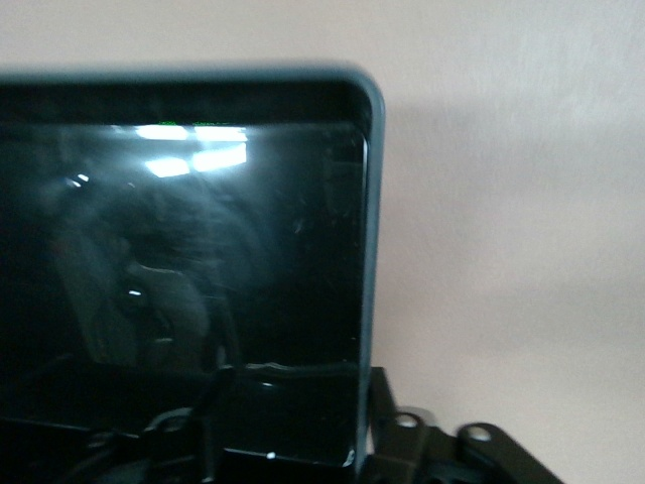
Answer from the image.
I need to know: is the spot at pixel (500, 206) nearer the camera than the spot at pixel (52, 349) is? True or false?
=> true
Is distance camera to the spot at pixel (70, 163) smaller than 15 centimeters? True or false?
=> false
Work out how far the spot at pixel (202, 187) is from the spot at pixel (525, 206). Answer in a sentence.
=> My estimate is 18.0 centimeters.
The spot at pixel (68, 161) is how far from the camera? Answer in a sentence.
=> I'd estimate 22.8 centimeters.
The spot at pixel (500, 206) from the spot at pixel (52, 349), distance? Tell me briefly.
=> Just about 29.9 centimeters.
